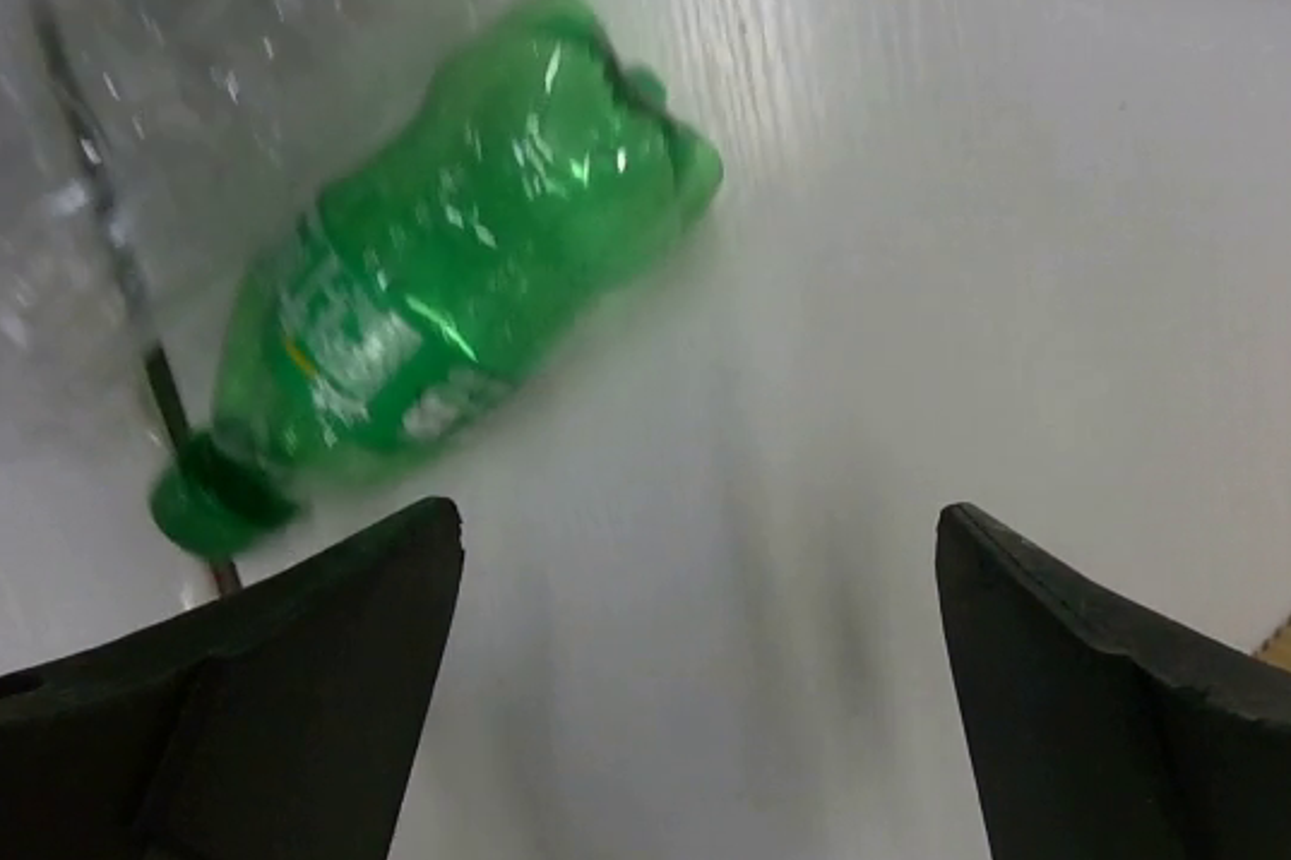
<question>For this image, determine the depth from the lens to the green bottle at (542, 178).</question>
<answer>0.185m</answer>
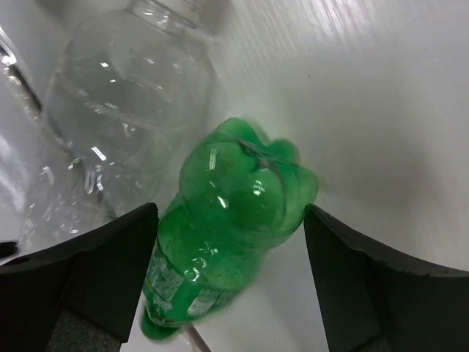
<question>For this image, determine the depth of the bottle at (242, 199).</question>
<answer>0.118m</answer>
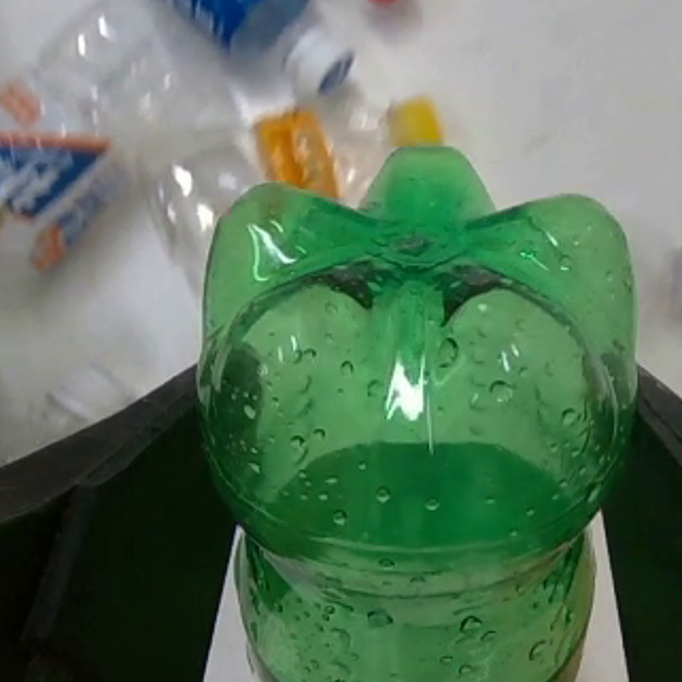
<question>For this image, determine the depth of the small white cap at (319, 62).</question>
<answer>0.419m</answer>
